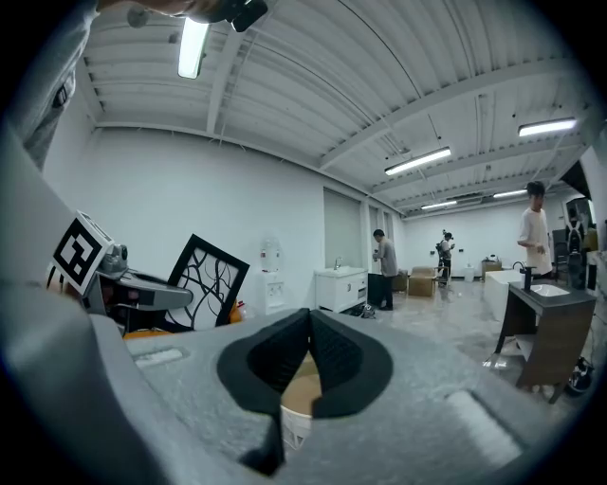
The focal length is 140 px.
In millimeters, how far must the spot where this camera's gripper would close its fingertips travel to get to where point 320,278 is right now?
2466

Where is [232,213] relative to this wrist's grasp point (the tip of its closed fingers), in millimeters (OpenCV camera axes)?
(-1004, -391, 1727)

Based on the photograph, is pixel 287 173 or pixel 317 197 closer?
pixel 287 173

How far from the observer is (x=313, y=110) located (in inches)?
60.17

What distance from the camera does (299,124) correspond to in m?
1.777

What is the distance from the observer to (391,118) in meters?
1.403

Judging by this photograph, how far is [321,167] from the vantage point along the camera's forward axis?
2.561 m

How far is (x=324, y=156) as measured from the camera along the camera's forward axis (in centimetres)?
248.1

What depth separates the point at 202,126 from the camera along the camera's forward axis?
1.428 meters

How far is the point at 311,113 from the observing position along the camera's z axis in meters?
1.577

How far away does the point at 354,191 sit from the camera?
3.595 metres

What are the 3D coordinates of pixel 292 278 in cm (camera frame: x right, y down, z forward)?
(-22.7, 66.9, 228.8)

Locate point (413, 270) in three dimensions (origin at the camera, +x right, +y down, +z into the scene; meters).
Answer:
(3.063, 0.932, 3.533)

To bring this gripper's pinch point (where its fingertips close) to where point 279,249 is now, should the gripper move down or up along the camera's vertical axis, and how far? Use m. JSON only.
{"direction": "down", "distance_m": 0.106}

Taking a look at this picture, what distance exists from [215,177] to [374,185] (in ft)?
12.221

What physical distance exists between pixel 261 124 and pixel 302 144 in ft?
2.486

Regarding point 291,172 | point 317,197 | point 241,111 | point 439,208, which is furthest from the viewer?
point 439,208

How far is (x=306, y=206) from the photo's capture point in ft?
8.497

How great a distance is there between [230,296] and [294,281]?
7.105 feet

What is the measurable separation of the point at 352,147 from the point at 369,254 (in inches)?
110.45

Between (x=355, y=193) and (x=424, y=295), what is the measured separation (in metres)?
3.185

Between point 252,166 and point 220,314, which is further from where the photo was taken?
point 252,166

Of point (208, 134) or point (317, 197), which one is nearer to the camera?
point (208, 134)

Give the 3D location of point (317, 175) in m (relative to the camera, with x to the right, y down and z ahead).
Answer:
(0.223, -1.295, 2.831)

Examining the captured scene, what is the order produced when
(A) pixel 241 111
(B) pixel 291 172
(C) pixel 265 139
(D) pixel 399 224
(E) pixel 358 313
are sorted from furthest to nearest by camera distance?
(D) pixel 399 224 → (B) pixel 291 172 → (E) pixel 358 313 → (C) pixel 265 139 → (A) pixel 241 111

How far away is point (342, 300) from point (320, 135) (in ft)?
8.946

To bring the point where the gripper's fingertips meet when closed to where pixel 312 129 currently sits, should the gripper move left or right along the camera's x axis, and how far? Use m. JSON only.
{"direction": "right", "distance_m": 0.098}
